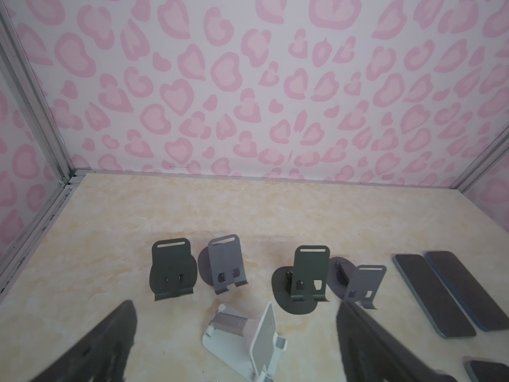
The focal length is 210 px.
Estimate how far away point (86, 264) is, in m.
0.379
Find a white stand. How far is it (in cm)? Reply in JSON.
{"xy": [243, 333], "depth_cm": 27.2}
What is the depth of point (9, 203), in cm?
43.0
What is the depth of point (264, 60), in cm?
45.1
